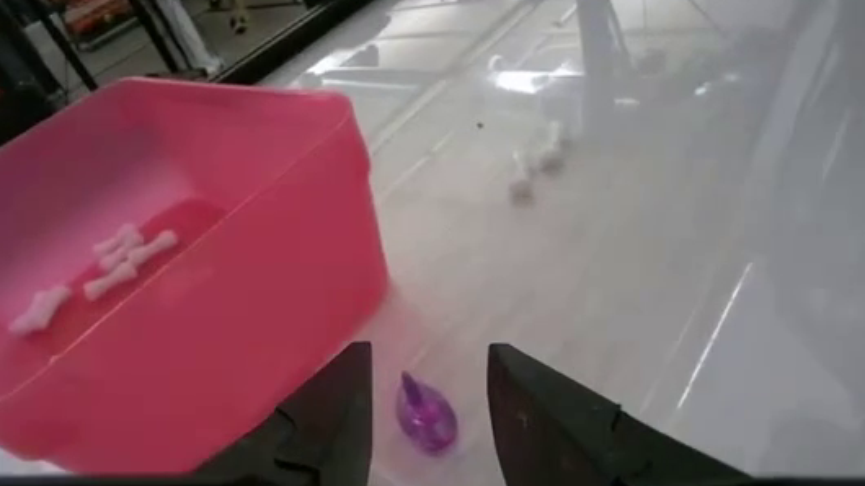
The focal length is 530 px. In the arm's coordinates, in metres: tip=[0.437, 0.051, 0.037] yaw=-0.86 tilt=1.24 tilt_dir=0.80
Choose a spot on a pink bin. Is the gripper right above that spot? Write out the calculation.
Pink bin: at (123, 392)
Spot straight below the gripper: (465, 467)
Error right in the image ≈ -0.070 m
Error up in the image ≈ 0.003 m
Image right, in the arm's axes = (cos(yaw), sin(yaw)) = (cos(-0.86), sin(-0.86)) = (0.652, -0.758)
Image up, in the arm's axes = (-sin(yaw), cos(yaw)) = (0.758, 0.652)
Move = error right * image right + error up * image up = -0.070 * (0.652, -0.758) + 0.003 * (0.758, 0.652) = (-0.043, 0.055) m
New position = tip + move = (0.437, 0.051) + (-0.043, 0.055) = (0.394, 0.106) m
Length of the move = sqrt((-0.043)^2 + 0.055^2) = 0.070 m
Lined up (within 0.02 m)? 0.070 >= 0.02, so no
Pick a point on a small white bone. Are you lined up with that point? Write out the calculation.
Small white bone: at (31, 320)
Spot straight below the gripper: (465, 467)
Error right in the image ≈ -0.185 m
Error up in the image ≈ 0.096 m
Image right, in the arm's axes = (cos(yaw), sin(yaw)) = (cos(-0.86), sin(-0.86)) = (0.652, -0.758)
Image up, in the arm's axes = (-sin(yaw), cos(yaw)) = (0.758, 0.652)
Move = error right * image right + error up * image up = -0.185 * (0.652, -0.758) + 0.096 * (0.758, 0.652) = (-0.048, 0.203) m
New position = tip + move = (0.437, 0.051) + (-0.048, 0.203) = (0.389, 0.254) m
Length of the move = sqrt((-0.048)^2 + 0.203^2) = 0.209 m
Lined up (within 0.02 m)? 0.209 >= 0.02, so no
